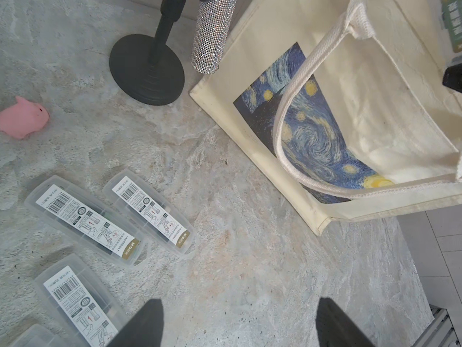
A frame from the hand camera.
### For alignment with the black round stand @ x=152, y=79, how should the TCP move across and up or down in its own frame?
To line the gripper up with the black round stand @ x=152, y=79 in its own frame, it should move 5.4 in to the left and 1.3 in up.

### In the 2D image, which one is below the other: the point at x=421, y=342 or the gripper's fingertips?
In the 2D image, the point at x=421, y=342 is below the gripper's fingertips.

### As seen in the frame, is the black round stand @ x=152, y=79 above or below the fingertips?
In the frame, the black round stand @ x=152, y=79 is above the fingertips.

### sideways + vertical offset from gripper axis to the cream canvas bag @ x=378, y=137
The move is 5.6 in to the right and 0.0 in up.

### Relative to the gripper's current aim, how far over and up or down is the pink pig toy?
Move 9.3 in to the left and 0.6 in up to align with the pink pig toy.

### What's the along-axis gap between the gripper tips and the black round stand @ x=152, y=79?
That'd be 12.8 in.

